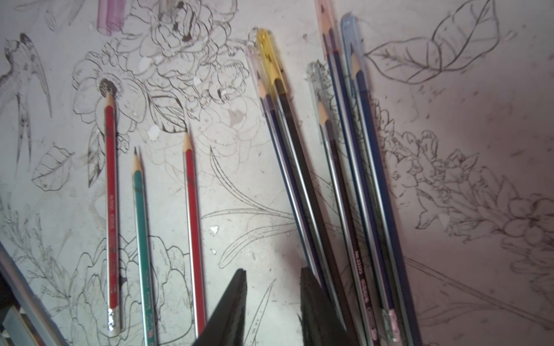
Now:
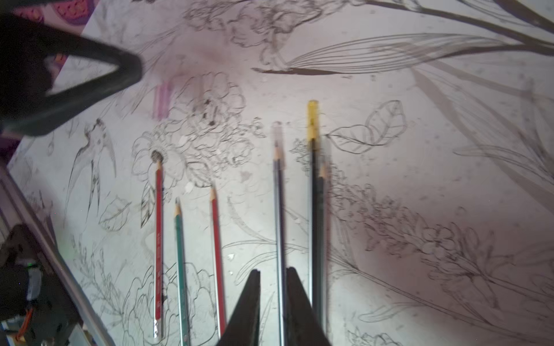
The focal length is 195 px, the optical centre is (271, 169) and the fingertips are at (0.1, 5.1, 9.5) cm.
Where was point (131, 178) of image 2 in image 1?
[72, 119]
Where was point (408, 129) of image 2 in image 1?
[503, 44]
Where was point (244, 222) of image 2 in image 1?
[234, 183]
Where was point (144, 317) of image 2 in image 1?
[98, 303]
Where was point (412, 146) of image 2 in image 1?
[507, 72]
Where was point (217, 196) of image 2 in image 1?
[195, 146]
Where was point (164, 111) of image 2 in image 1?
[116, 20]
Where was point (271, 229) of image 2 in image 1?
[273, 193]
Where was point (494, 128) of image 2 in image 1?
out of view
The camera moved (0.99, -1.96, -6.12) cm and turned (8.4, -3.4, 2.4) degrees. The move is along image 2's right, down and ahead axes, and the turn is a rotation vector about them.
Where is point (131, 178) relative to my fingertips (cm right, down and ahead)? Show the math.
Match in image 1: (72, 119)
Lens distortion: small
Corrected for the turn = (72, 119) rotated by (-8.4, 3.4, -2.4) degrees = (97, 158)
Parallax in x = 97 - 131 = -34 px
Pixels from centre = 97 - 271 = -174 px
Depth = (focal length * move right - pixels from centre * move ahead) / parallax = (195 * 0.99 - (-174) * (-6.12)) / (-34) = (193.05 - 1064.88) / (-34) = -871.83 / (-34) = 25.6 cm
Right of the camera ≈ -18.5 cm
Down from the camera ≈ 1.0 cm
From the fingertips = (right, down, depth) - fingertips = (-18.5, 1.0, 25.6) - (0.1, 5.1, 9.5) = (-18.6, -4.1, 16.1) cm
Between the fingers? no
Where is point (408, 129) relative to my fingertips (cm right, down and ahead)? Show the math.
Match in image 1: (503, 44)
Lens distortion: small
Corrected for the turn = (503, 44) rotated by (-8.4, 3.4, -2.4) degrees = (506, 65)
Parallax in x = 506 - 408 = 98 px
Pixels from centre = 506 - 271 = 235 px
Depth = (focal length * move right - pixels from centre * move ahead) / parallax = (195 * 0.99 - 235 * (-6.12)) / 98 = (193.05 - (-1438.2)) / 98 = 1631.25 / 98 = 16.6 cm
Right of the camera ≈ 11.7 cm
Down from the camera ≈ -3.2 cm
From the fingertips = (right, down, depth) - fingertips = (11.7, -3.2, 16.6) - (0.1, 5.1, 9.5) = (11.6, -8.3, 7.1) cm
Between the fingers? no
